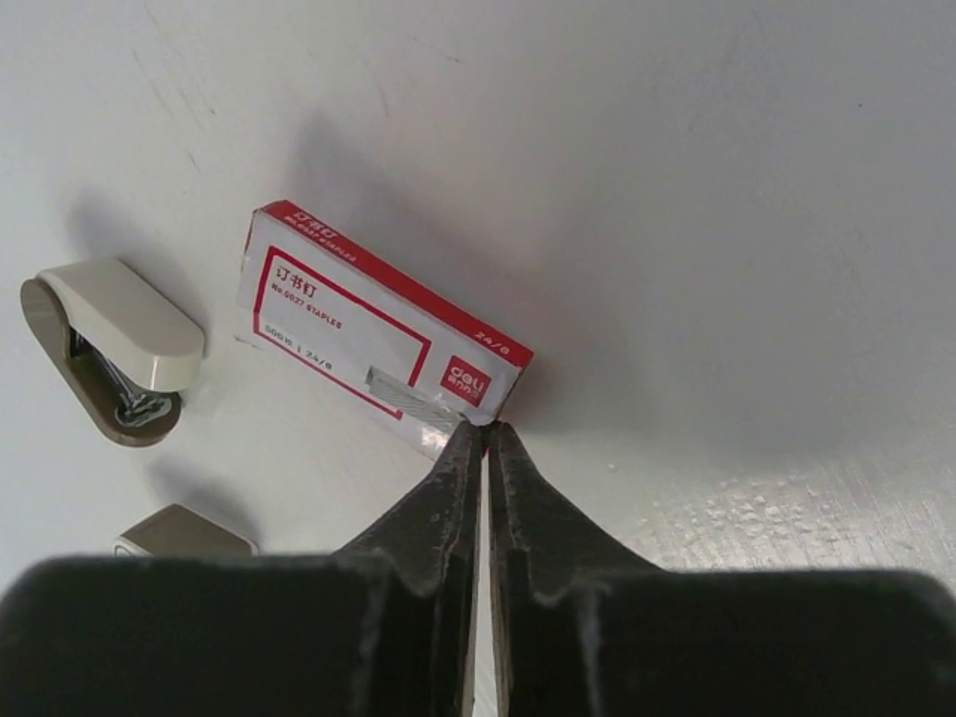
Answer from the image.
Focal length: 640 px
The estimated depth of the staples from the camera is 15.1 centimetres.
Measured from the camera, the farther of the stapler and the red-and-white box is the stapler.
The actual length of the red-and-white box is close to 7.1 centimetres.
